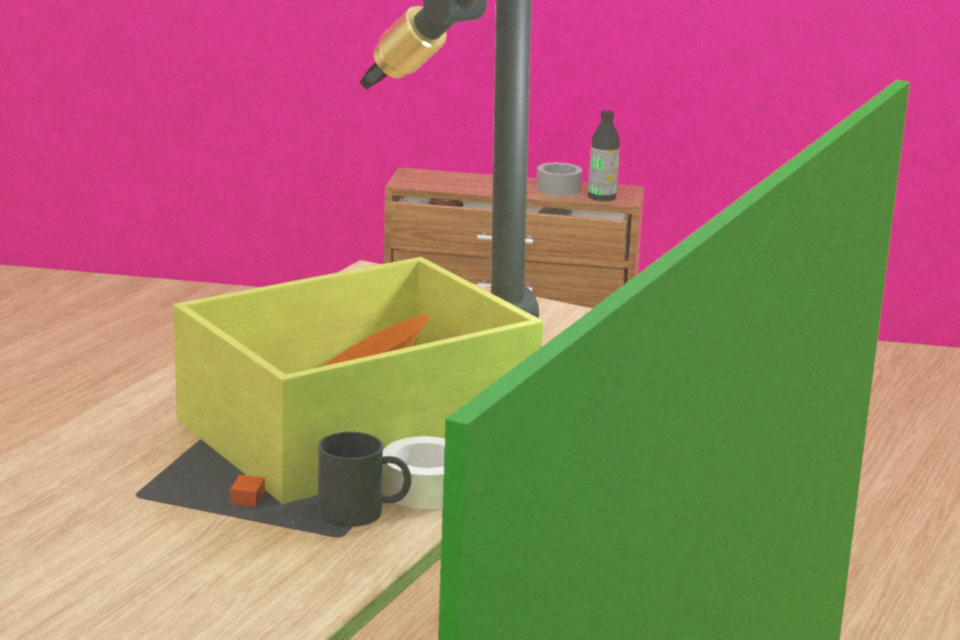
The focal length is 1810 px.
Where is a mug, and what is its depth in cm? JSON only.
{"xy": [354, 479], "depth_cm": 220.0}
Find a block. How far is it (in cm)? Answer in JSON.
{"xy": [247, 490], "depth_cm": 225.9}
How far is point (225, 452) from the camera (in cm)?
238.7
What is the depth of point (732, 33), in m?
4.84
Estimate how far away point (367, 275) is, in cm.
259.7
